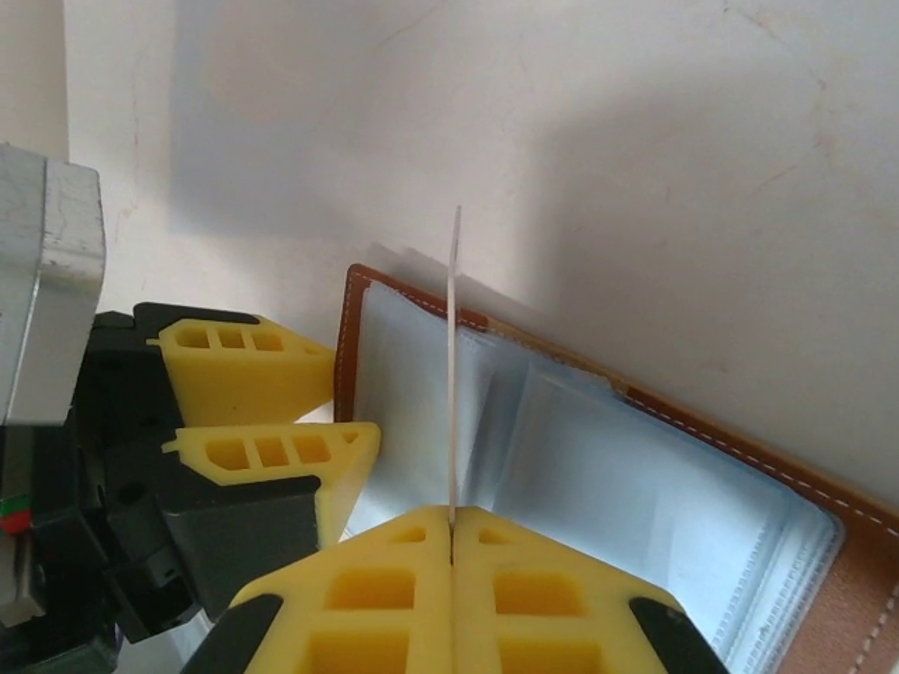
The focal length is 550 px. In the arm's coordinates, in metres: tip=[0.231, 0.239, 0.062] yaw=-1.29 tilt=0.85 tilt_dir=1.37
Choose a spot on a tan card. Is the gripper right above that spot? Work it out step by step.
Tan card: at (453, 365)
Going straight down, the gripper lands at: (597, 468)
Gap right in the picture: about -0.043 m
Gap up in the picture: about 0.019 m
Picture right, in the arm's axes = (cos(yaw), sin(yaw)) = (cos(-1.29), sin(-1.29)) = (0.277, -0.961)
Picture up, in the arm's axes = (-sin(yaw), cos(yaw)) = (0.961, 0.277)
Move = gap right * picture right + gap up * picture up = -0.043 * (0.277, -0.961) + 0.019 * (0.961, 0.277) = (0.006, 0.047) m
New position = tip + move = (0.231, 0.239) + (0.006, 0.047) = (0.237, 0.286) m
Length of the move = sqrt(0.006^2 + 0.047^2) = 0.047 m
Lined up (within 0.02 m)? 0.047 >= 0.02, so no
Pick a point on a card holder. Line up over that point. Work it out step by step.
Card holder: at (632, 479)
Going straight down, the gripper lands at: (597, 468)
Gap right in the picture: about 0.009 m
Gap up in the picture: about -0.001 m
Picture right, in the arm's axes = (cos(yaw), sin(yaw)) = (cos(-1.29), sin(-1.29)) = (0.277, -0.961)
Picture up, in the arm's axes = (-sin(yaw), cos(yaw)) = (0.961, 0.277)
Move = gap right * picture right + gap up * picture up = 0.009 * (0.277, -0.961) + (-0.001) * (0.961, 0.277) = (0.002, -0.009) m
New position = tip + move = (0.231, 0.239) + (0.002, -0.009) = (0.233, 0.230) m
Length of the move = sqrt(0.002^2 + (-0.009)^2) = 0.009 m
Lined up to begin with (within 0.02 m)? 0.009 < 0.02, so yes
